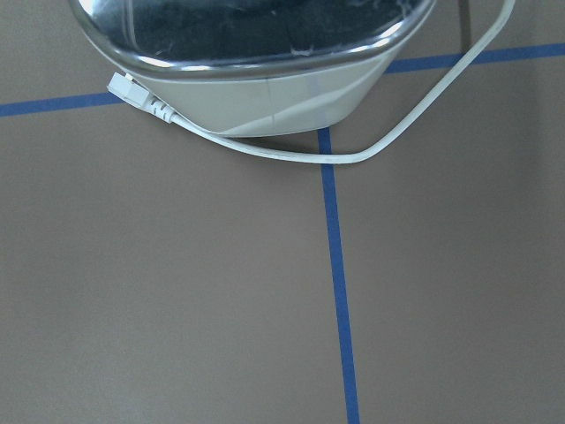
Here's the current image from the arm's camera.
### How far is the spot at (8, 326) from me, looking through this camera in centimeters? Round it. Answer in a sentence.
The depth is 36 cm.

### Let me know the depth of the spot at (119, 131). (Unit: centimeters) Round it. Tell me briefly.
Roughly 35 cm from the viewpoint.

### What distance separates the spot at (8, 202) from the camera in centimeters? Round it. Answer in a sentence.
It's roughly 35 cm from the lens.

